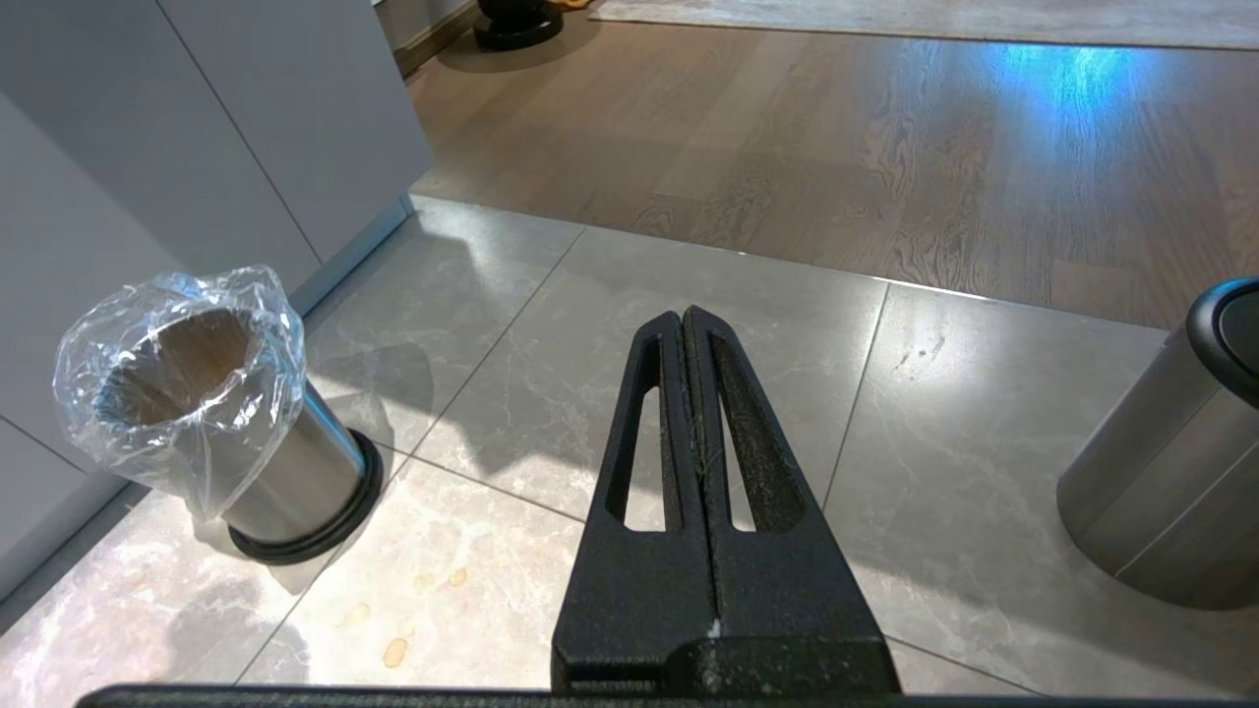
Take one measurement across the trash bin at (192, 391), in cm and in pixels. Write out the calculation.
Physical size ≈ 40.0 cm
Opposite edges: (131, 286), (291, 562)
Size in pixels = √((291 − 131)² + (562 − 286)²) = 319 px
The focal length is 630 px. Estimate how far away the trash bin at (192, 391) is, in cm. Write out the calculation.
Distance from the camera = focal length × physical size ÷ size in pixels = 630 × 40.0 ÷ 319 = 79.0 cm
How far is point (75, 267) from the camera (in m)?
0.795
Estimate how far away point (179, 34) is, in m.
0.828
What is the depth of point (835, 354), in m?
0.965
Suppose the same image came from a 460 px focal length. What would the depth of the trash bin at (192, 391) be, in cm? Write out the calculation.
Distance from the camera = focal length × physical size ÷ size in pixels = 460 × 40.0 ÷ 319 = 57.7 cm
